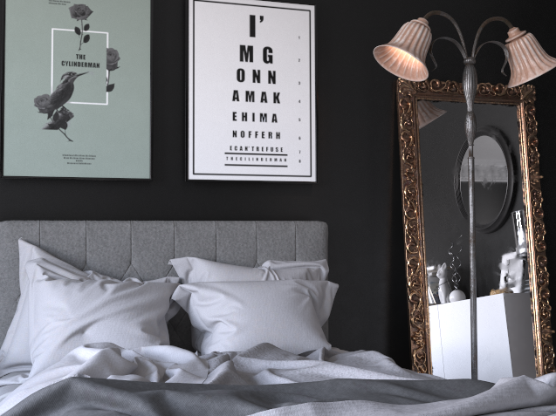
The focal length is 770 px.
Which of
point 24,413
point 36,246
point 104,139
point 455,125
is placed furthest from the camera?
point 455,125

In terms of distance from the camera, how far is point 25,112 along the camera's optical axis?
4065 mm

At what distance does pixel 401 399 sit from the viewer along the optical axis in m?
2.37

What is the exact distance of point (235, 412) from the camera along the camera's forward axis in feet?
7.06

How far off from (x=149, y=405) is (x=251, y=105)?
8.48 feet

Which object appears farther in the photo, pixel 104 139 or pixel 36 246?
pixel 104 139

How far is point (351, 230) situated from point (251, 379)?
6.37ft

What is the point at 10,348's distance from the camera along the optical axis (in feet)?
12.1

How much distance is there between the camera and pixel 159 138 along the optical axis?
170 inches

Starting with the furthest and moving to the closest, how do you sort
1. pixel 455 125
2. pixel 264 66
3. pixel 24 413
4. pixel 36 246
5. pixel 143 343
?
pixel 455 125 → pixel 264 66 → pixel 36 246 → pixel 143 343 → pixel 24 413

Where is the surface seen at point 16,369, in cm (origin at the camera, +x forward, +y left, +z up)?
(363, 122, -75)

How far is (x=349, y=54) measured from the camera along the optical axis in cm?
469

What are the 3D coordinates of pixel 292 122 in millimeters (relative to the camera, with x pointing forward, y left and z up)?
(4515, -87, 500)

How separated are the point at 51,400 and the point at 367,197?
2857 mm

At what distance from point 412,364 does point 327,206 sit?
1.06 m

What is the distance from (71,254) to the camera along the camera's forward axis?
399cm

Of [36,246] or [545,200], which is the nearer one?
[36,246]

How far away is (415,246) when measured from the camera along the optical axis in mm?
4629

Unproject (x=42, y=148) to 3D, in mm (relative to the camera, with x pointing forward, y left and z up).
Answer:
(4085, 1242, 313)

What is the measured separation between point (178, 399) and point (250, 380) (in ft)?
2.35

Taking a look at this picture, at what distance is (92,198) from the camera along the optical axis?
420 centimetres

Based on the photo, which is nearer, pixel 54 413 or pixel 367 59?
pixel 54 413

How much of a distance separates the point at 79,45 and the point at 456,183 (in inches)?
93.6
